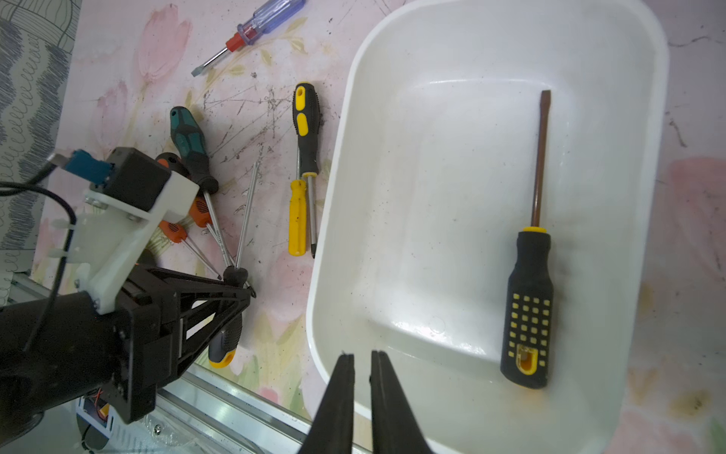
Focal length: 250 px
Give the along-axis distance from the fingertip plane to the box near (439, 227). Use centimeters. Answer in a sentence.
Only counting the approach direction, the box near (439, 227) is forward of the fingertip plane by 12.3 centimetres.
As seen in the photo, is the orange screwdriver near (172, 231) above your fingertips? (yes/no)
Yes.
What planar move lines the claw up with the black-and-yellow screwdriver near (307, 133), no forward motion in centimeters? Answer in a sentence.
The lateral and vertical move bringing the gripper in line with the black-and-yellow screwdriver near (307, 133) is 5.2 centimetres to the left and 5.0 centimetres up.
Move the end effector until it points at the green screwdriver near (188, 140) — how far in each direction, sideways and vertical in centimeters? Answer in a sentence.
Before approaching the green screwdriver near (188, 140), the arm must first move 19.8 centimetres to the left and 3.6 centimetres up.
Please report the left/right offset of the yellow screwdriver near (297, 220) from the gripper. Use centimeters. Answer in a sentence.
Centering the tool tip on the yellow screwdriver near (297, 220) calls for a sideways translation of 6.0 centimetres to the left.
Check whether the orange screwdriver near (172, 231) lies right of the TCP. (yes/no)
No
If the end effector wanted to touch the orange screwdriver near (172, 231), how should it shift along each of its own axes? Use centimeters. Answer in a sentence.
Using the gripper's own axes, the move from the fingertips to the orange screwdriver near (172, 231) is 22.4 centimetres to the left, 5.7 centimetres down and 20.0 centimetres forward.
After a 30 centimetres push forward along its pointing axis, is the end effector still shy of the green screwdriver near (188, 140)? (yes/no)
No
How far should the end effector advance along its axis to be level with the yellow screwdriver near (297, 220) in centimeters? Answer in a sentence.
For the fingertips to be even with the yellow screwdriver near (297, 220), the arm must advance 15.3 centimetres.
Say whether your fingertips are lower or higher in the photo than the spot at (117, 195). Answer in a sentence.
In the photo, the fingertips appear lower than the spot at (117, 195).
